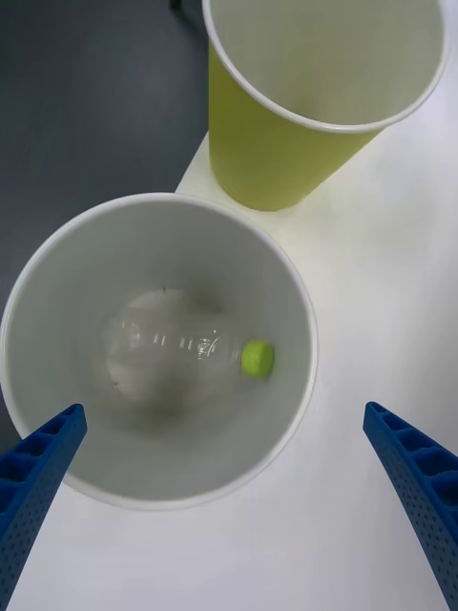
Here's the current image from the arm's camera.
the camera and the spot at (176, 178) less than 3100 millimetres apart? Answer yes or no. Yes.
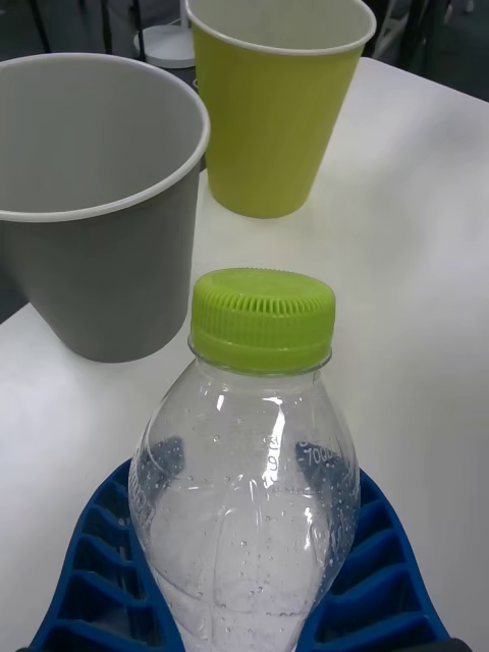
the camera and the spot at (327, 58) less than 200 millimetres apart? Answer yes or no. No.
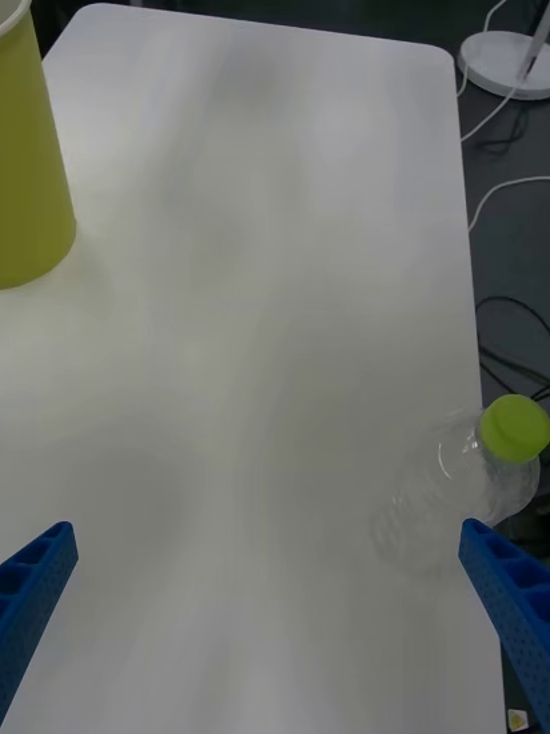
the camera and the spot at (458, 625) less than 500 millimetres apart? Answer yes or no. Yes.
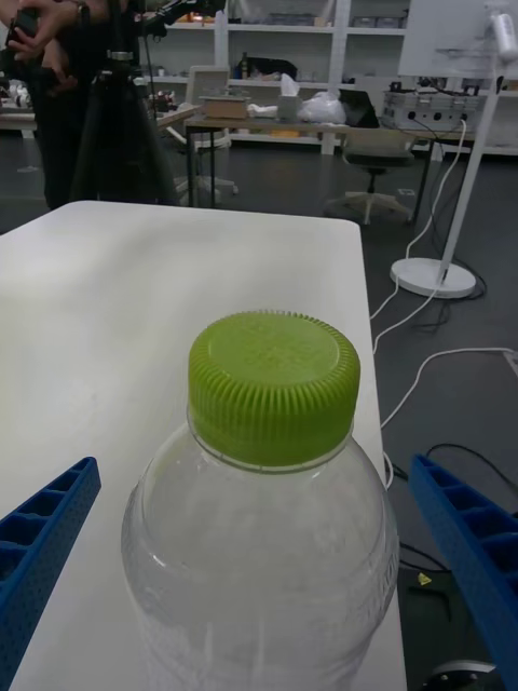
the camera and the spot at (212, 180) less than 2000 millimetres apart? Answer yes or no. No.
